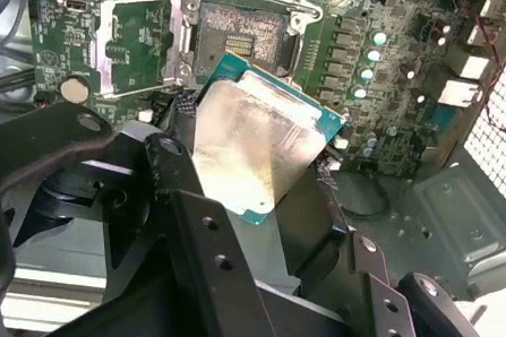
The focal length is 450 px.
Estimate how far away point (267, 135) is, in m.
0.143
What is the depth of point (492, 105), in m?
0.283
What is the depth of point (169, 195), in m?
0.092
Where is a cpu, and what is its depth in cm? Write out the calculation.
Position in the image: (257, 150)
Edge pixels: (196, 107), (301, 173)
Apparent size = sqrt((301 - 196)^2 + (173 - 107)^2) = 124 px
Real size ≈ 4.2 cm
Depth = focal length * real size / apparent size = 450 * 4.2 / 124 = 15.2 cm
